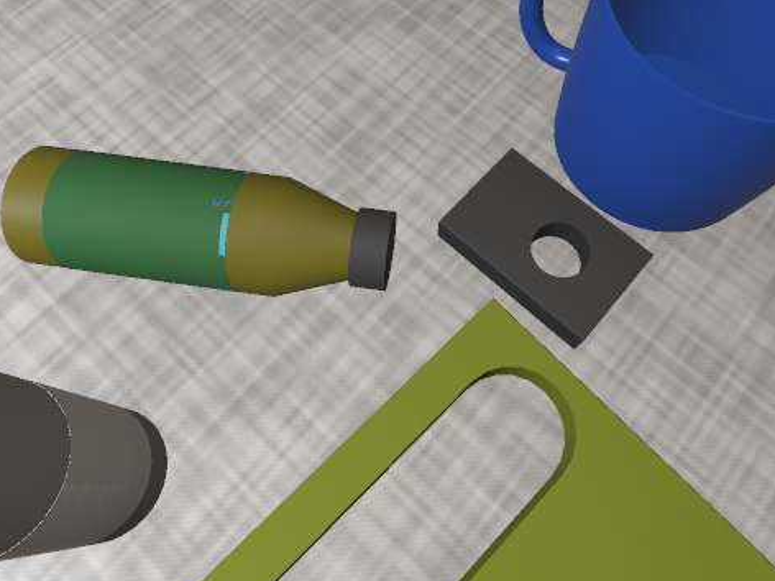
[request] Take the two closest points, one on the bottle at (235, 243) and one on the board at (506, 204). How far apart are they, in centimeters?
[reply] 1.7 centimeters
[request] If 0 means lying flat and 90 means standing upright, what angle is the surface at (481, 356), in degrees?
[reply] 0°
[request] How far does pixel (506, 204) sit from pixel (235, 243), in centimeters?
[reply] 10.6 centimeters
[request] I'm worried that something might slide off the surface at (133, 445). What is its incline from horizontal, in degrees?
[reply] 90°
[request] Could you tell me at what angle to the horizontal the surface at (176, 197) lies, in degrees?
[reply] 1°
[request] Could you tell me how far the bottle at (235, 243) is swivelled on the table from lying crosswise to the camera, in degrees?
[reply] 9°
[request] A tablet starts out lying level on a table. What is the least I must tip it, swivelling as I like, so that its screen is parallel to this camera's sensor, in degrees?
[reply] 18°
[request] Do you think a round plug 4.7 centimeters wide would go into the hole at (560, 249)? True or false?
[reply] False
